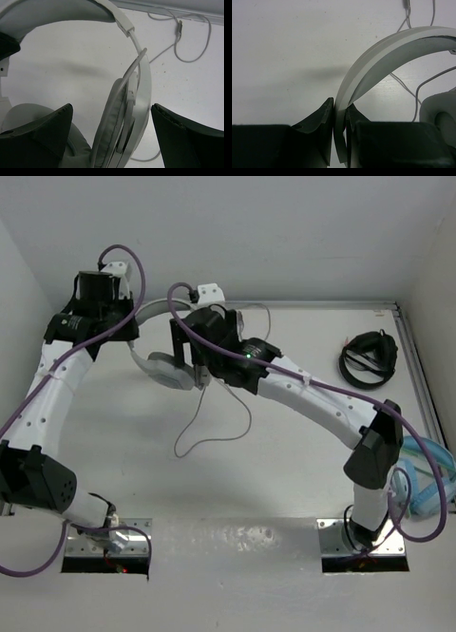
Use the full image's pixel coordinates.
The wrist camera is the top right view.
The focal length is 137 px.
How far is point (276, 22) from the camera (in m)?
0.415
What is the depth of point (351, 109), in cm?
10.7
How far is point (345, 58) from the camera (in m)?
0.430
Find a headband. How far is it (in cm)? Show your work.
Pixel: (389, 45)
Edge pixels: (335, 115), (438, 26)
Span in pixels = √((438 − 335)² + (115 − 26)²) = 136 px
Real span ≈ 10.9 cm
Distance from the camera = focal length × real span ÷ span in pixels = 137 × 10.9 ÷ 136 = 11.0 cm
